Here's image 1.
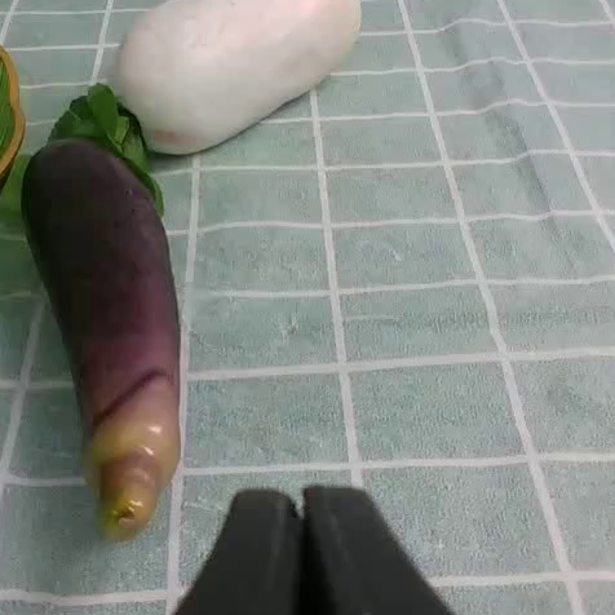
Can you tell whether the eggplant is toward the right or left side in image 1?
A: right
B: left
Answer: B
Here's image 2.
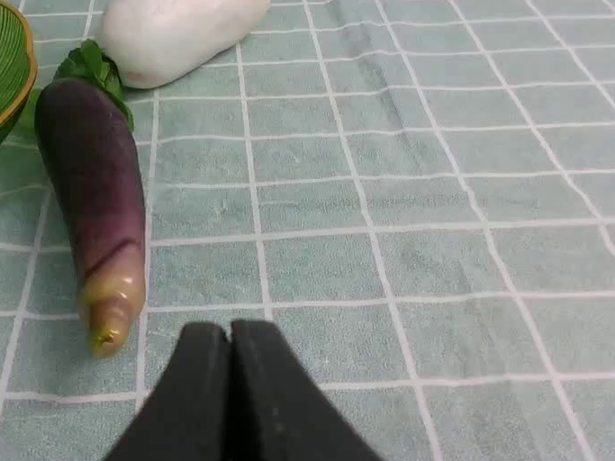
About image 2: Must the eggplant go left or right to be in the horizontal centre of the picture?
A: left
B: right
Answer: B
